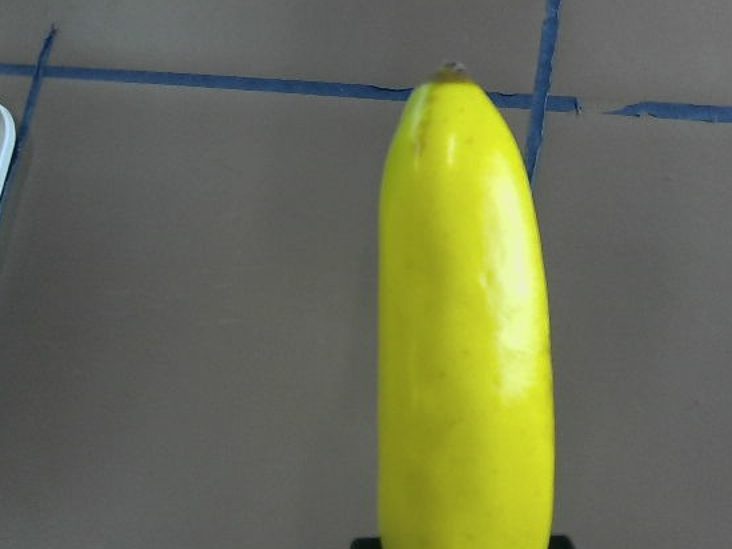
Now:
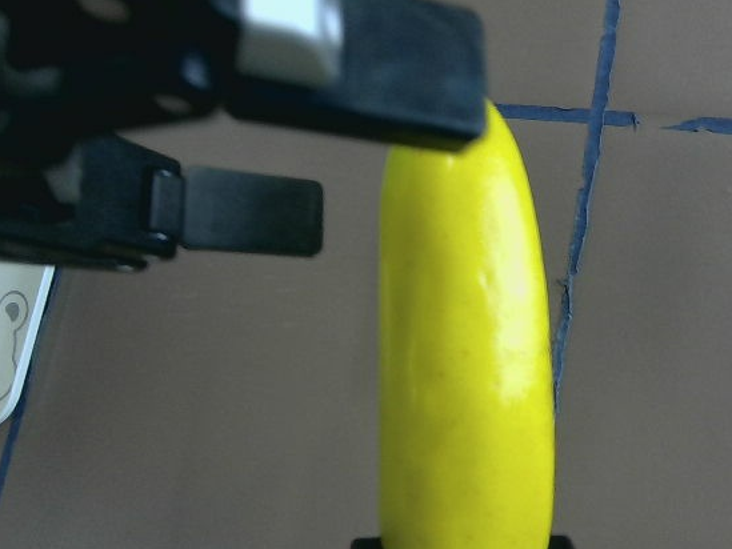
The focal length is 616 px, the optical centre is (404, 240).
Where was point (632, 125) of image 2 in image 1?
[575, 111]
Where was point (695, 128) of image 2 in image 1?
[637, 113]
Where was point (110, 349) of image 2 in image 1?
[40, 350]
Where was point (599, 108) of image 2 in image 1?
[541, 93]
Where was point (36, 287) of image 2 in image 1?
out of view
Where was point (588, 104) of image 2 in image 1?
[530, 89]
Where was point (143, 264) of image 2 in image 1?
moved
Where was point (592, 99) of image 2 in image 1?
[534, 84]
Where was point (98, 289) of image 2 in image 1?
[27, 288]
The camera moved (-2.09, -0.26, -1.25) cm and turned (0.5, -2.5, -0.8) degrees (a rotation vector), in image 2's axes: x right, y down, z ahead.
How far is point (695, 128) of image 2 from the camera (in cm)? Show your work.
Same point in image 1: (637, 113)
Lens distortion: small
Without the rotation = (637, 113) rotated by (-0.5, 2.5, 0.8) degrees = (670, 120)
Shift in x = 670 − 695 = -25 px
Pixels from centre = 670 − 404 = 266 px
Depth = (focal length × move right − pixels from centre × move ahead) / shift = (616 × (-2.09) − 266 × (-1.25)) / (-25) = (-1287.44 − (-332.5)) / (-25) = -954.94 / (-25) = 38.2 cm
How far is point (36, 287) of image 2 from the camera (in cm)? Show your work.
Same point in image 1: out of view, so can't triangulate
Depth ≈ 49.6 cm
